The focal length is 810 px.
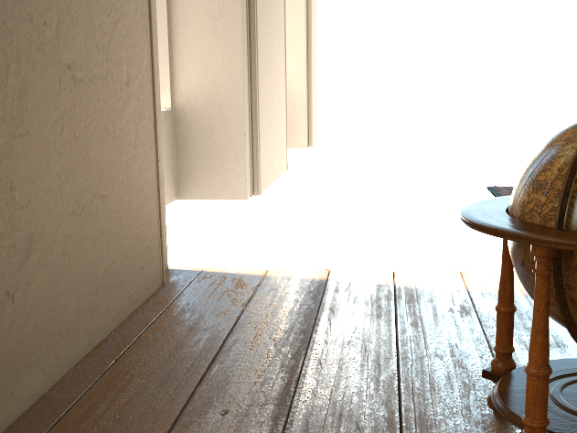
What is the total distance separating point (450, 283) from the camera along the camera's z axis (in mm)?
5988

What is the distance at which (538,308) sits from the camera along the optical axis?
272 centimetres

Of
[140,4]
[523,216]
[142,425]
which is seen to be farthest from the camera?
[140,4]

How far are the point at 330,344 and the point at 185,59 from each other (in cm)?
633

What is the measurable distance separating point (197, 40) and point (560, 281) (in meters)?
7.98

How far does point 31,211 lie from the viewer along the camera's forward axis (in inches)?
152

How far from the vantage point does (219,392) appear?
394 cm

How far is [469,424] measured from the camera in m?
3.51

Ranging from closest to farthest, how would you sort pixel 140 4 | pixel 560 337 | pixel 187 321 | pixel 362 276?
1. pixel 560 337
2. pixel 187 321
3. pixel 140 4
4. pixel 362 276

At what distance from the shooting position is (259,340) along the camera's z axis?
15.5 ft

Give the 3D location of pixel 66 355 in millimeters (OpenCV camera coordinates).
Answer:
(-1154, 725, 4268)

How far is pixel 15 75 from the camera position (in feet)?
12.2

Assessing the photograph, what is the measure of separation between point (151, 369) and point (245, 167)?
618 cm

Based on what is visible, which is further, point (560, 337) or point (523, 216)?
point (560, 337)

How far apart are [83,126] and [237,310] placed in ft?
5.21

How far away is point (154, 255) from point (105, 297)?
3.40 feet

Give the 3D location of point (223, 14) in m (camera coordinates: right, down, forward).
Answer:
(-0.78, -2.45, 10.02)

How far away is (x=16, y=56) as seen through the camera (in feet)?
12.2

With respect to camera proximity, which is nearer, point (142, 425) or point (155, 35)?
point (142, 425)

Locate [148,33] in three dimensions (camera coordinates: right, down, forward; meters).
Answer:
(-0.97, -1.27, 5.75)

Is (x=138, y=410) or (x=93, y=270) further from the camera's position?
(x=93, y=270)

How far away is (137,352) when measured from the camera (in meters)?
4.55

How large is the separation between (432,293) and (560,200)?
10.1ft
